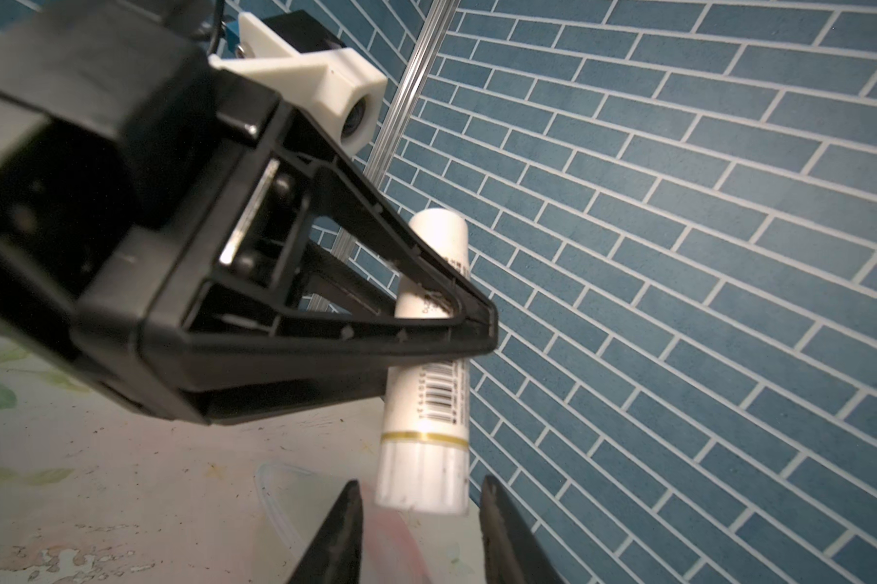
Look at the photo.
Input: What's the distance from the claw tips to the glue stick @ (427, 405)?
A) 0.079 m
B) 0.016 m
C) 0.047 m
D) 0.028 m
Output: D) 0.028 m
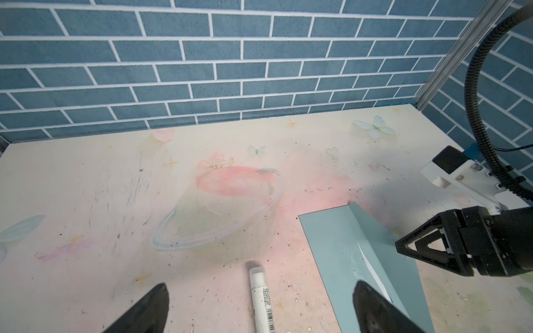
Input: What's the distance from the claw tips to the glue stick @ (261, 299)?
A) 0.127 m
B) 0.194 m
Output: B) 0.194 m
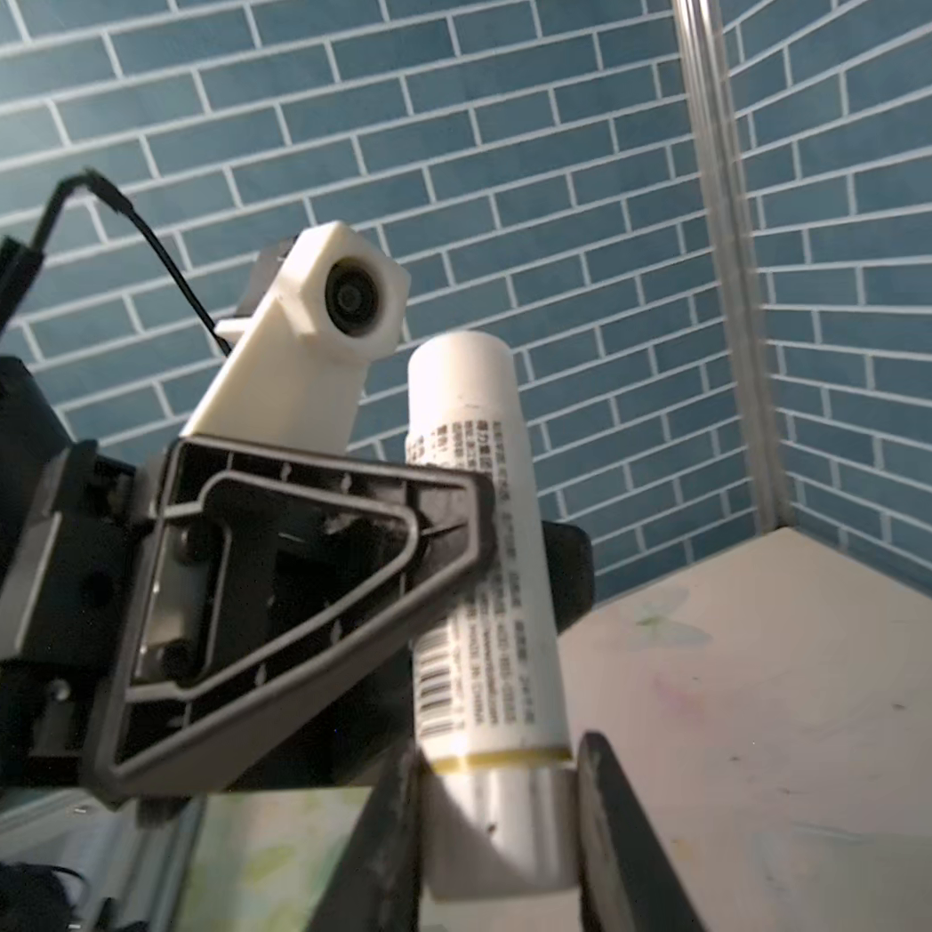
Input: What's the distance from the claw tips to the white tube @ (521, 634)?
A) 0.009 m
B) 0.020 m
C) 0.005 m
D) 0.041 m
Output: B) 0.020 m
